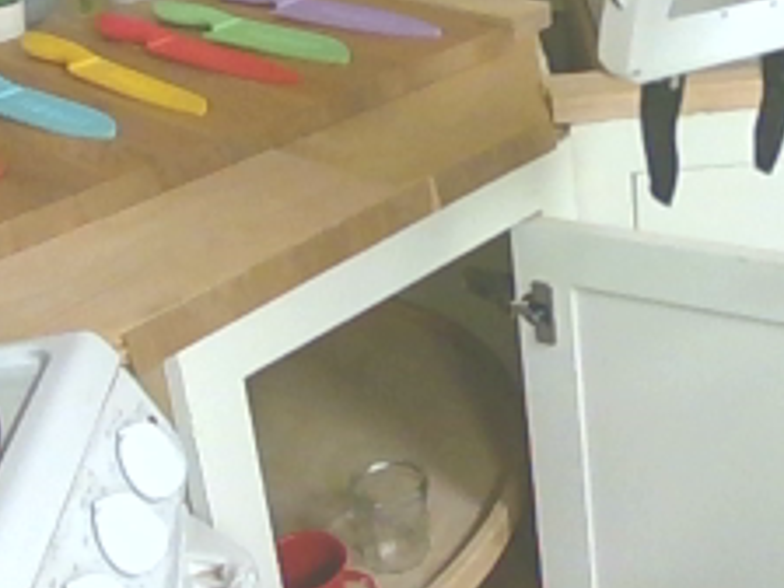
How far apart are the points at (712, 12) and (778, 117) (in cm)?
12.0
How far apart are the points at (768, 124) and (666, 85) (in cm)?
11.1
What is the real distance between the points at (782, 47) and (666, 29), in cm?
11.6
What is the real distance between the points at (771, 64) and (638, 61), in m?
0.134
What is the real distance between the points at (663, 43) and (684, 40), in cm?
1.7
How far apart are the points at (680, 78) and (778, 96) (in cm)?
9.7
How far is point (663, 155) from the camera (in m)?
0.932
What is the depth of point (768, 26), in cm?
92.9
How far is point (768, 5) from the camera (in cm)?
92.2
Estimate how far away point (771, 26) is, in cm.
93.1
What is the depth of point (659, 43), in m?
0.877
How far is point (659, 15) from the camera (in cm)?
86.9
